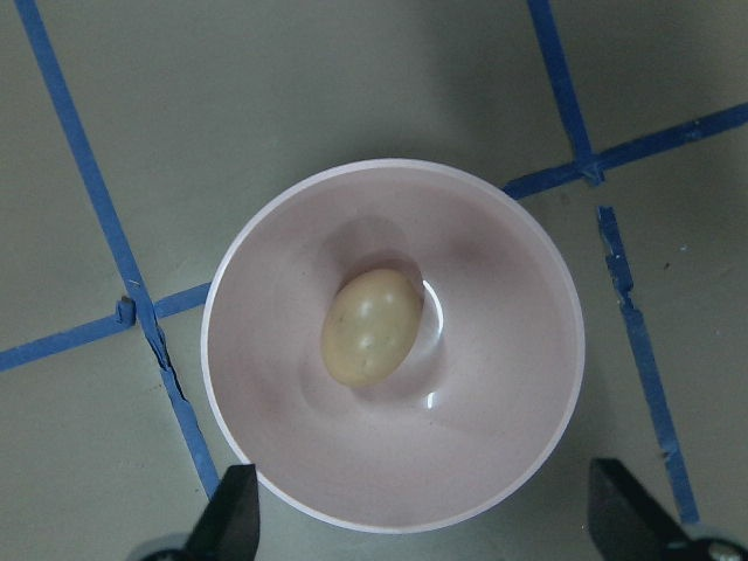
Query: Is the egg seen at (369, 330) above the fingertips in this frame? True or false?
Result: True.
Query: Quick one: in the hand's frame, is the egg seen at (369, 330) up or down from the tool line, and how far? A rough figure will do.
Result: Up by 0.03 m.
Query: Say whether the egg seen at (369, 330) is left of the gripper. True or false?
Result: True.
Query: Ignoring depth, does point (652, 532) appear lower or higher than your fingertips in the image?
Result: Lower.
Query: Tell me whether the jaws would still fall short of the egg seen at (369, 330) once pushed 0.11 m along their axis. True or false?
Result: False.
